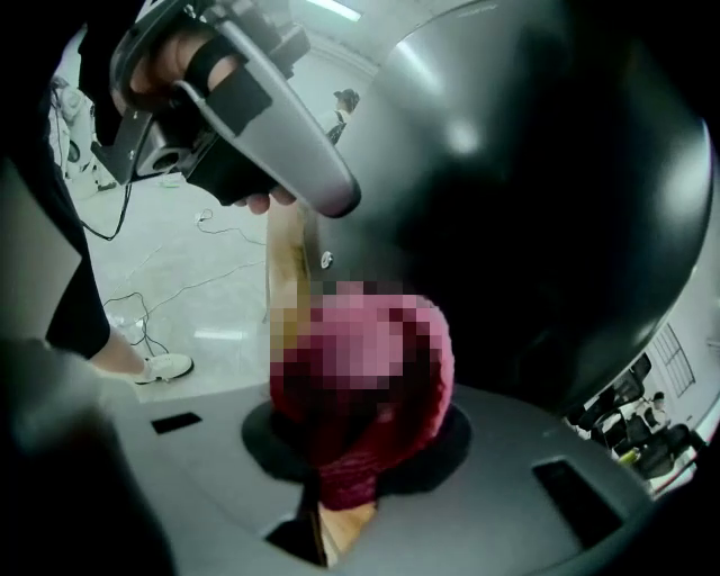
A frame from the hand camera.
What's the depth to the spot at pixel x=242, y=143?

roughly 5 centimeters

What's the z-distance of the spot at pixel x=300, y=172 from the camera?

roughly 7 centimeters

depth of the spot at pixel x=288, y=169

roughly 7 centimeters

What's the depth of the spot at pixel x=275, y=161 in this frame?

roughly 6 centimeters

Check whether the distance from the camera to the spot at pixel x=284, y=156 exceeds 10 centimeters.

no

